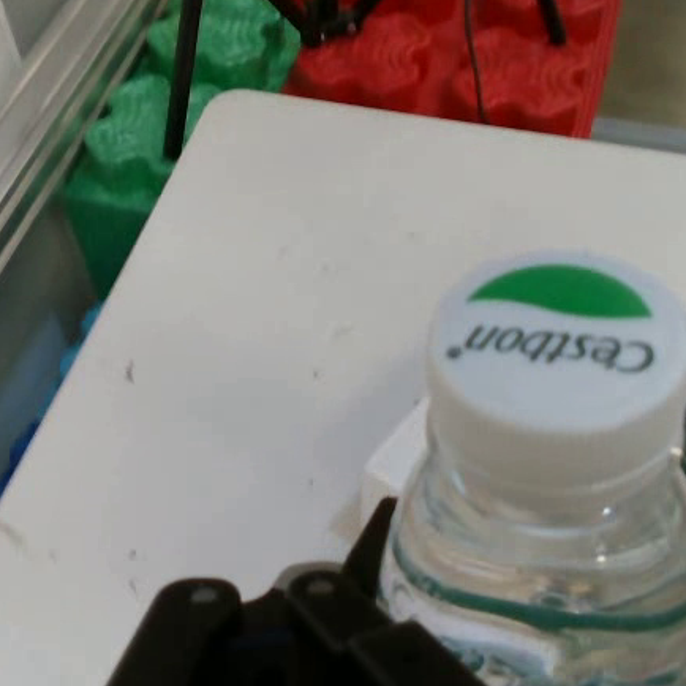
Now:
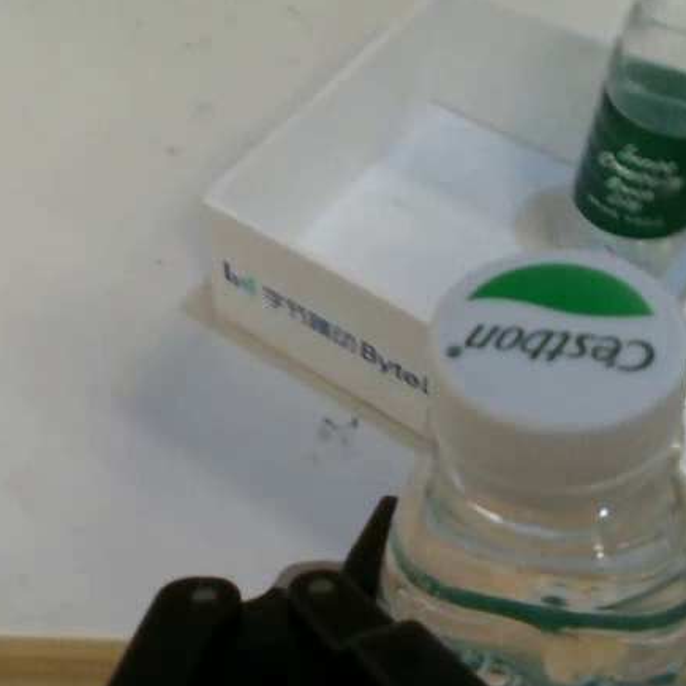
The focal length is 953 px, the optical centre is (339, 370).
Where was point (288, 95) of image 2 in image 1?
[414, 320]
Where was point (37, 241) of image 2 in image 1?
[208, 458]
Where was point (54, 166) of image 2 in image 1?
[219, 386]
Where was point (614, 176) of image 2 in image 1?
out of view
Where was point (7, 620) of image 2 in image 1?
out of view
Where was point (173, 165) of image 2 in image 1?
[318, 386]
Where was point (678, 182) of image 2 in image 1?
out of view
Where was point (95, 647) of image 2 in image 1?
out of view
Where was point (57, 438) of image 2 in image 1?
hidden
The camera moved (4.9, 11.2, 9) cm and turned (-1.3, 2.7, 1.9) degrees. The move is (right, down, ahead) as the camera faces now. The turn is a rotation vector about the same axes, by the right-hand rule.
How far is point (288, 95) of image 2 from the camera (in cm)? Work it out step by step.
In image 1: (414, 320)
Lens distortion: small
Corrected for the turn = (414, 320) rotated by (1.3, -2.7, -1.9) degrees = (367, 297)
Parallax in y = 297 - 95 = 202 px
Pixels from centre = 297 - 370 = -73 px
Depth = (focal length × move down - pixels from centre × move ahead) / parallax = (953 × 11.2 - (-73) × 9) / 202 = (10673.6 - (-657)) / 202 = 11330.6 / 202 = 56.1 cm
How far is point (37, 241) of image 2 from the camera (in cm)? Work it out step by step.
In image 1: (208, 458)
Lens distortion: small
Corrected for the turn = (208, 458) rotated by (1.3, -2.7, -1.9) degrees = (165, 442)
Parallax in y = 442 - 241 = 201 px
Pixels from centre = 442 - 370 = 72 px
Depth = (focal length × move down - pixels from centre × move ahead) / parallax = (953 × 11.2 - 72 × 9) / 201 = (10673.6 - 648) / 201 = 10025.6 / 201 = 49.9 cm
